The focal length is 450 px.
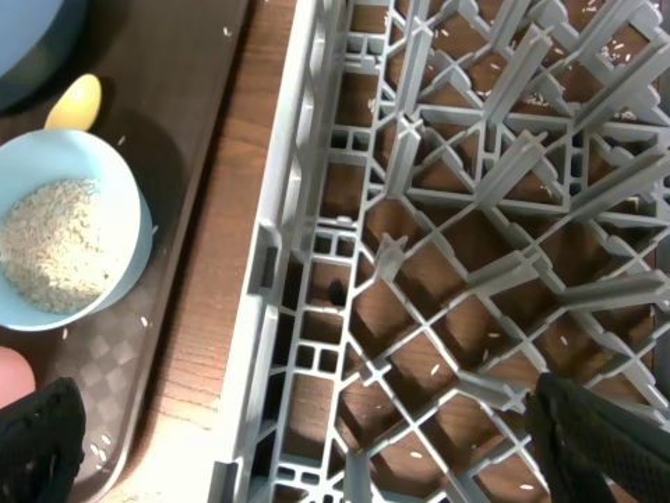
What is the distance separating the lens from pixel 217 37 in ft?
1.040

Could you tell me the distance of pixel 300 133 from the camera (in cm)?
22.5

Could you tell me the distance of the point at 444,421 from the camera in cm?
26.4

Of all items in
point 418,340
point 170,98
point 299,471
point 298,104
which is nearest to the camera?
point 298,104

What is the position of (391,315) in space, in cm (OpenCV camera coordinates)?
(3.3, 3.8, 27.3)

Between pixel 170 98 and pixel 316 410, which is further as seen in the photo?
pixel 170 98

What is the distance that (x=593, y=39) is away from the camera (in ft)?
0.908

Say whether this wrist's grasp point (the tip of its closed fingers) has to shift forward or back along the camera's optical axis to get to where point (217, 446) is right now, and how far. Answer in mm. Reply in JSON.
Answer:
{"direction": "forward", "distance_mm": 76}

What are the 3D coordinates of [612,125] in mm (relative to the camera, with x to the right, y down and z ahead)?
(160, -73, 274)

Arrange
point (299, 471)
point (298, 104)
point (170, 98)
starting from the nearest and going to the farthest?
point (298, 104) < point (299, 471) < point (170, 98)

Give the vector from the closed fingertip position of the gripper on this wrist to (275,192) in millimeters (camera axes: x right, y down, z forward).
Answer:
(-17, -60, 97)

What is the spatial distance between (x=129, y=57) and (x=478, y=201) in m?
0.262

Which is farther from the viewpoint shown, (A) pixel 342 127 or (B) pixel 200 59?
(B) pixel 200 59

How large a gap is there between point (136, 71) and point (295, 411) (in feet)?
0.847

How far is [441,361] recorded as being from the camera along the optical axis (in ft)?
0.882

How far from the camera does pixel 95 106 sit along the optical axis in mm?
299

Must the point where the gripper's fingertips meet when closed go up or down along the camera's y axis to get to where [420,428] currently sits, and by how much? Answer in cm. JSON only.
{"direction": "down", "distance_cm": 6.4}

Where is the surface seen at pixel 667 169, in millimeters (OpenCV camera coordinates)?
(137, -34, 197)

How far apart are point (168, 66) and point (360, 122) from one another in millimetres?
146

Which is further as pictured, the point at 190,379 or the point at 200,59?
the point at 200,59

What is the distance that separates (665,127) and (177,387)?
32.5cm

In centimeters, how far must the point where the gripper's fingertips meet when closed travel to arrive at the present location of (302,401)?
17.8

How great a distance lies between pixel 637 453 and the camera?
71mm

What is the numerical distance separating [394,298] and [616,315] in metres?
0.125

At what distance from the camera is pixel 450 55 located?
1.006ft

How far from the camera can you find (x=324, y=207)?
0.940 ft
